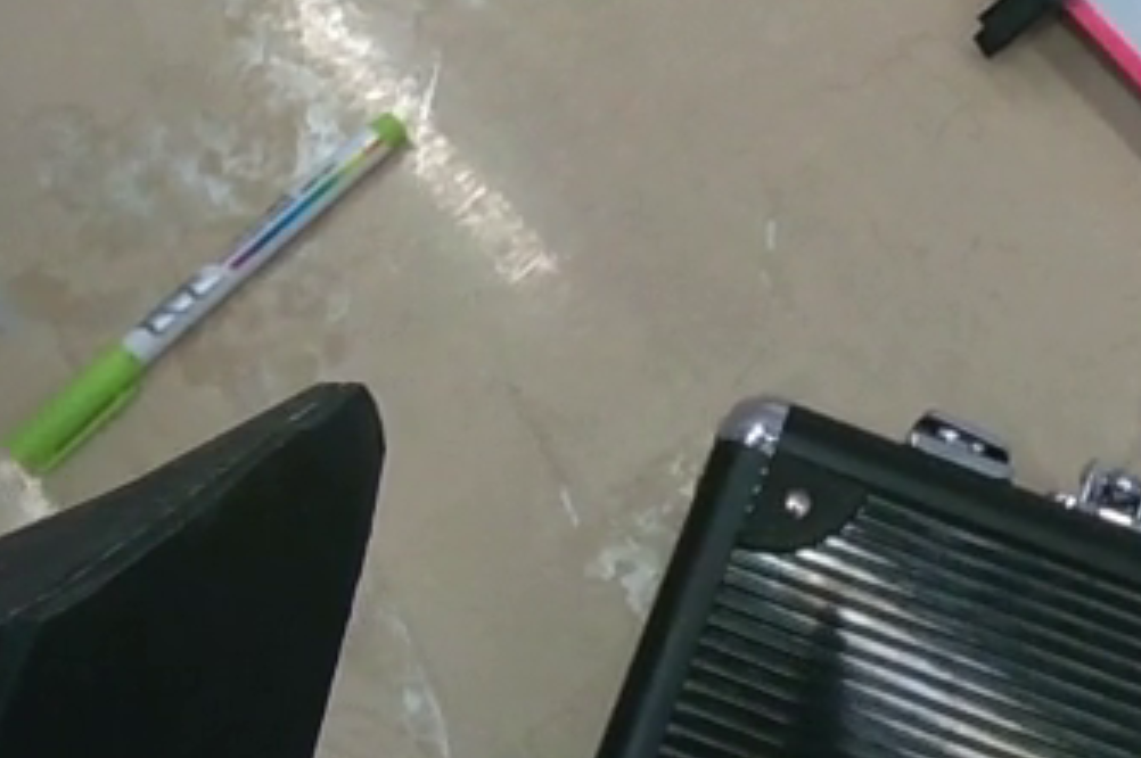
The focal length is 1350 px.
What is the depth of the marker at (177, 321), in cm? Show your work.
Physical span ≈ 14.2 cm
Edge pixels: (18, 463), (401, 123)
Span in the image = √((401 − 18)² + (463 − 123)²) = 512 px
Distance from the camera = focal length × physical span / span in the image = 1350 × 14.2 / 512 = 37.4 cm
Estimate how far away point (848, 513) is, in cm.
31.8
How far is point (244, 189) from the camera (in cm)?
40.0
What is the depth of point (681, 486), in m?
0.38
